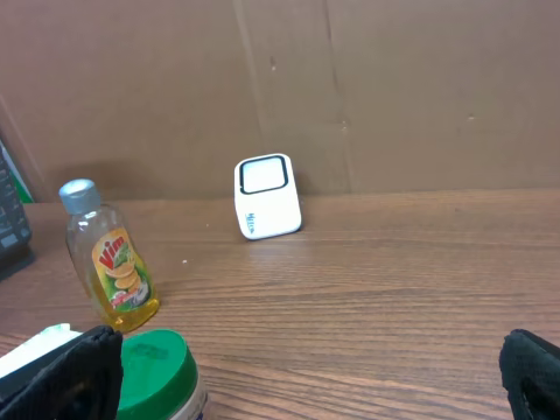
With two side-by-side cameras at this spot, which would have the smaller pixel offset between views: the bottle at (x=107, y=261) or the green-lidded jar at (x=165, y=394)?
[1] the green-lidded jar
[2] the bottle

2

Does the green-lidded jar miss out on being the less distant of it and the bottle at (x=107, y=261) from the lens?
[1] yes
[2] no

2

In the camera image, which side of the green-lidded jar, left or right, is the one nearer the gripper?
[1] left
[2] right

2

